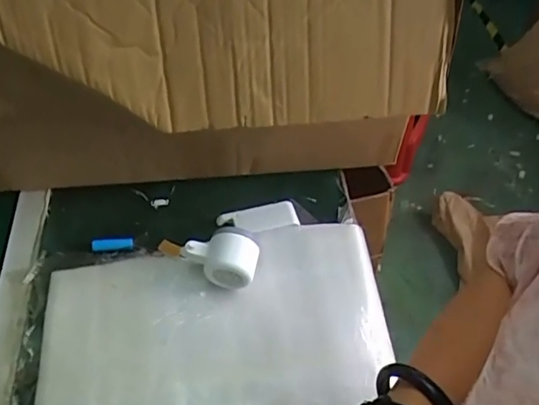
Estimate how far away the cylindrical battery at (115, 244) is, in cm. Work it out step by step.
Endpoints: (91, 246), (134, 244)
Physical size ≈ 5.5 cm
Size in pixels = √((134 - 91)² + (246 - 244)²) = 43 px
Focal length ≈ 540 px
Distance = focal length × physical size / size in pixels = 540 × 5.5 / 43 = 69.1 cm
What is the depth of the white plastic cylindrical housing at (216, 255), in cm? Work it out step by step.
Endpoints: (180, 254), (259, 254)
Physical size ≈ 9.4 cm
Size in pixels = 259 - 180 = 79 px
Distance = focal length × physical size / size in pixels = 540 × 9.4 / 79 = 64.3 cm
